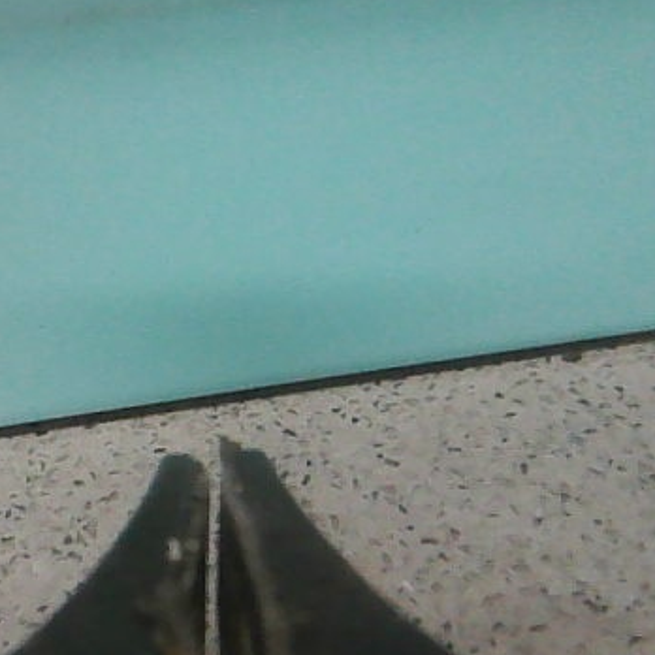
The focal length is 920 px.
Check whether the end effector's approach axis comes within 2 cm of the box near (132, 145). (yes/no) -> no
How far away from the viewer does the box near (132, 145) sit (centimetres)? A rough figure will do. -> about 16 cm
